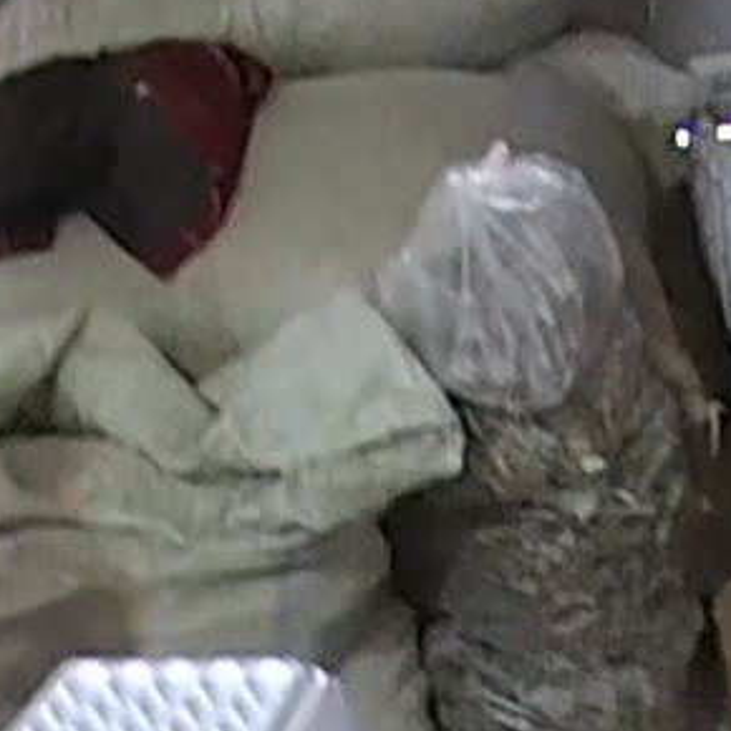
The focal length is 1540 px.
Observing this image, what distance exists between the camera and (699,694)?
1.835m

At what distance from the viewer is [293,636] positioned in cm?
166.9

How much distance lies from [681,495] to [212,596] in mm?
576

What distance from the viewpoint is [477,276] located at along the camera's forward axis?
1.701m

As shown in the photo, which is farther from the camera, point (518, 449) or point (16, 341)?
point (16, 341)

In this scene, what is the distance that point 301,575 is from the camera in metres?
1.639

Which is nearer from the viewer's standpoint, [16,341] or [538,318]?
[538,318]

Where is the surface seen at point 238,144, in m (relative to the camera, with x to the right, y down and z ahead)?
(-0.182, -0.316, 2.260)

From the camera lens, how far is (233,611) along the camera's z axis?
1.637 metres

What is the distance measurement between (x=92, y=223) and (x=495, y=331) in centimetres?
77.6

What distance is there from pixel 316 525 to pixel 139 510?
197 millimetres

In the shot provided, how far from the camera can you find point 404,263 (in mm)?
1745

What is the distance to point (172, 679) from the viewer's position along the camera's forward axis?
1.623ft

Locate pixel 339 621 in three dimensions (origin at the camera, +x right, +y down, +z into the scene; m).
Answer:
(-0.030, 0.285, 1.700)

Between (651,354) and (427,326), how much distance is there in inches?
11.86

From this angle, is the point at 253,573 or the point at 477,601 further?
the point at 477,601

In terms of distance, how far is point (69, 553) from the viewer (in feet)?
5.218

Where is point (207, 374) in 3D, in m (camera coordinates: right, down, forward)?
(-0.207, 0.013, 2.049)

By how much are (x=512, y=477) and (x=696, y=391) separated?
37.4cm

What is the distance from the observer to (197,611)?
1.618 metres

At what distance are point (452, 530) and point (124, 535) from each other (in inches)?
16.42
